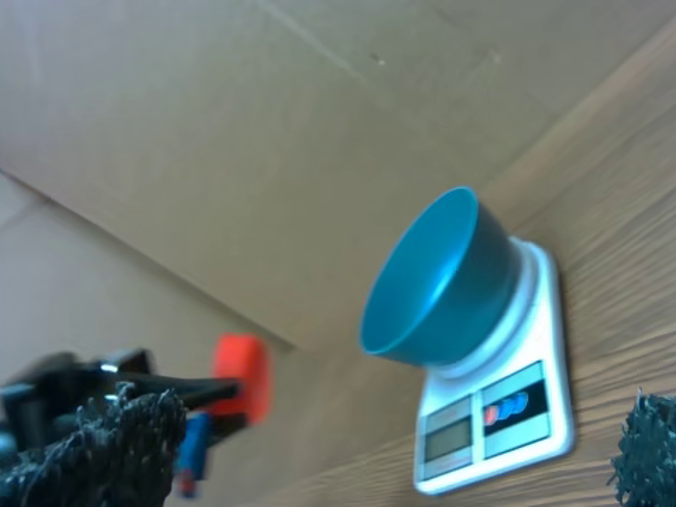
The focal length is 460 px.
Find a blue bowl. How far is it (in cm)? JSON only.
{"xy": [449, 233], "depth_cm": 47.0}
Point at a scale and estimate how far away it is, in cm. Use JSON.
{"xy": [493, 413], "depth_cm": 34.2}
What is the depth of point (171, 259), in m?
0.93
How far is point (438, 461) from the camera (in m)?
0.37
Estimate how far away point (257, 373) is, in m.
0.29
